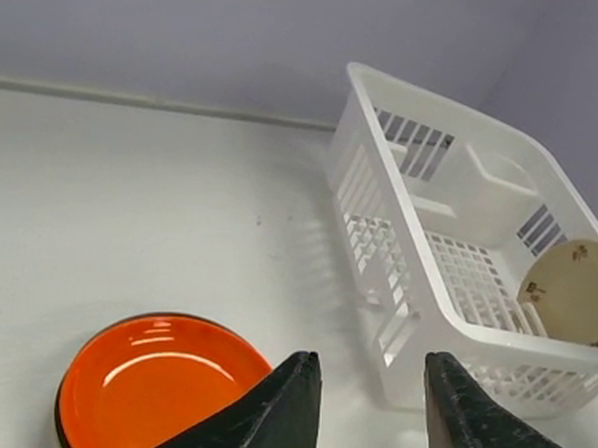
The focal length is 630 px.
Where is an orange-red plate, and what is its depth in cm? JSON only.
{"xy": [154, 373], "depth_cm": 46.3}
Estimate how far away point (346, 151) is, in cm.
69.6
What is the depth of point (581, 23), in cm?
92.5
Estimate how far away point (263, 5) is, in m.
0.723
